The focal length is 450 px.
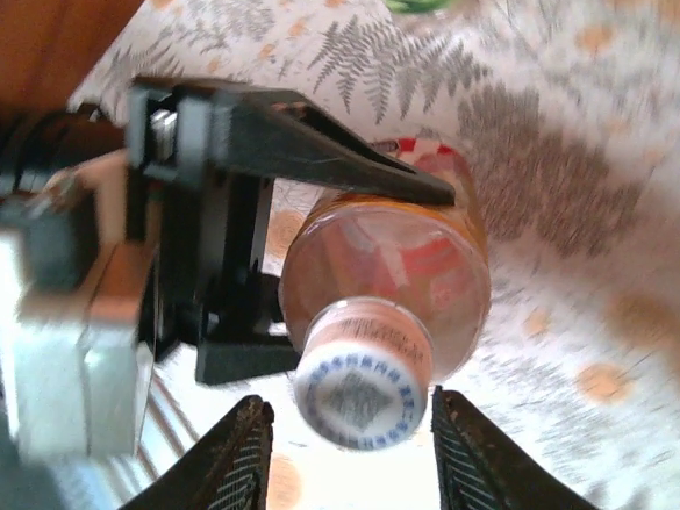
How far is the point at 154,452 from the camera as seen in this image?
34.6 centimetres

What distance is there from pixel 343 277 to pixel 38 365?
74 mm

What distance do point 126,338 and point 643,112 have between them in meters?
0.31

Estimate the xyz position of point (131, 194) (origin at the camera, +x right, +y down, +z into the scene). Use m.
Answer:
(-0.064, -0.019, 0.140)

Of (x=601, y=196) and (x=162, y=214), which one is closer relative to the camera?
(x=162, y=214)

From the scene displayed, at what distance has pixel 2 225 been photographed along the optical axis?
87mm

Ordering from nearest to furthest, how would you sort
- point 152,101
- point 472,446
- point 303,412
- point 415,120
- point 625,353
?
1. point 472,446
2. point 303,412
3. point 152,101
4. point 625,353
5. point 415,120

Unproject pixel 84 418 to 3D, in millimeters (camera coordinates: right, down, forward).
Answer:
(-54, 34, 93)

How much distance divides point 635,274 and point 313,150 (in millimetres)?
212

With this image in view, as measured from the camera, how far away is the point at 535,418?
25.0 cm

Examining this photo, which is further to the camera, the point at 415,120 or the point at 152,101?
the point at 415,120

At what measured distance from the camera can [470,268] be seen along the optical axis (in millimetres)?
127

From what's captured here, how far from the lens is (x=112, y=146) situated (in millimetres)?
158

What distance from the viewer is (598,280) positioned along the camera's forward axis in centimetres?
25.7

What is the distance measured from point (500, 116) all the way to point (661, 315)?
158mm

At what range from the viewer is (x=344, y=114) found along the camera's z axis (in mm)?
365

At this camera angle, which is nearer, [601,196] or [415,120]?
[601,196]

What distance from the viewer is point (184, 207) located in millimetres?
140

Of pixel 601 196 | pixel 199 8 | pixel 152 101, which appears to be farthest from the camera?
pixel 199 8

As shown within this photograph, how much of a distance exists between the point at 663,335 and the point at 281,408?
23.6 cm

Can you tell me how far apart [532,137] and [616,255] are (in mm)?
92

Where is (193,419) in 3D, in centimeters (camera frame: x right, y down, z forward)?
(-11.2, 12.7, 34.4)

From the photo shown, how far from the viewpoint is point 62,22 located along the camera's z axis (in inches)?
21.47
